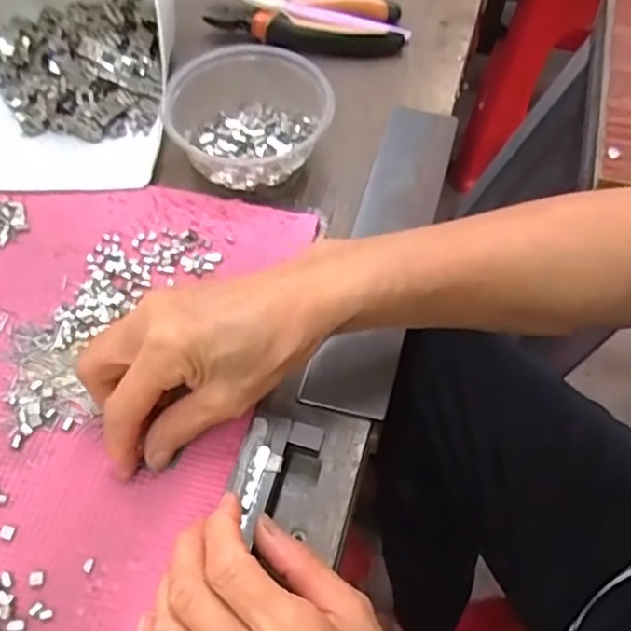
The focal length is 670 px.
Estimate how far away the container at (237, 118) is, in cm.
44.6
